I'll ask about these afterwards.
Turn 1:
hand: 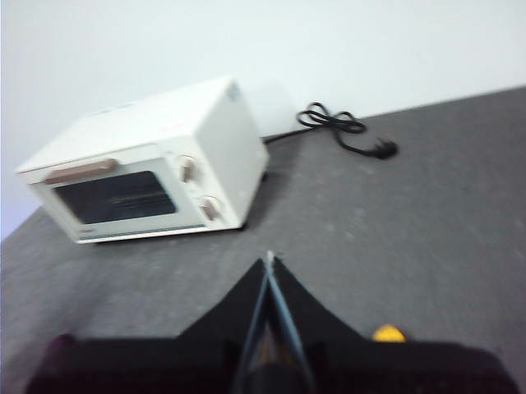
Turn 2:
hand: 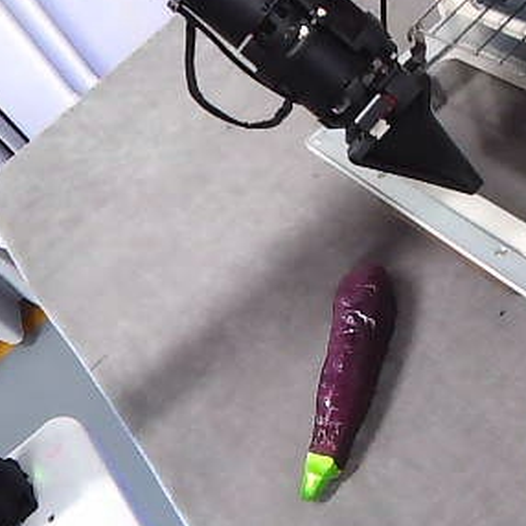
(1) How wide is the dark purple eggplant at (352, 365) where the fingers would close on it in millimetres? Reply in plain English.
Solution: Maybe 40 millimeters.
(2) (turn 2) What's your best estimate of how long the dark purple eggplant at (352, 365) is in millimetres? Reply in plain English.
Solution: It's 161 millimeters long.
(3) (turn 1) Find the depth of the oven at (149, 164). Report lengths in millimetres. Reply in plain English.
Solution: 549 millimeters from the camera.
